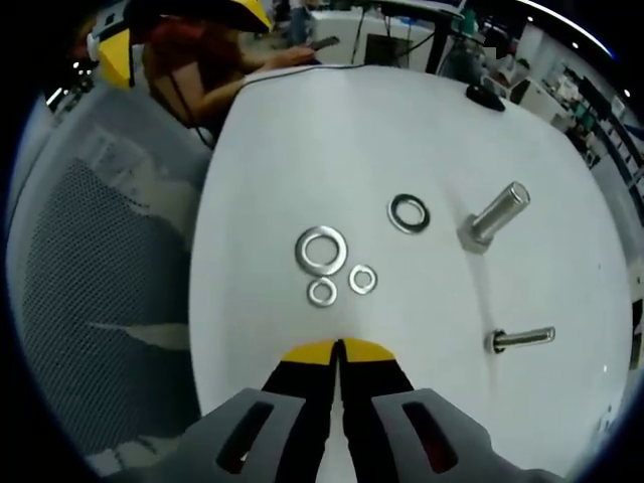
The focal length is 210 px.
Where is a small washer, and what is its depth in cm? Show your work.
Position in the image: (320, 302)
Endpoints: (308, 297), (336, 288)
Size in the image = sqrt((336 - 308)**2 + (297 - 288)**2) = 29 px
Real size ~ 2.0 cm
Distance from the camera = focal length * real size / size in the image = 210 * 2.0 / 29 = 14.5 cm
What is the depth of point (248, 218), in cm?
15.9
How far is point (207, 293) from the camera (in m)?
0.134
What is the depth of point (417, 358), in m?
0.117
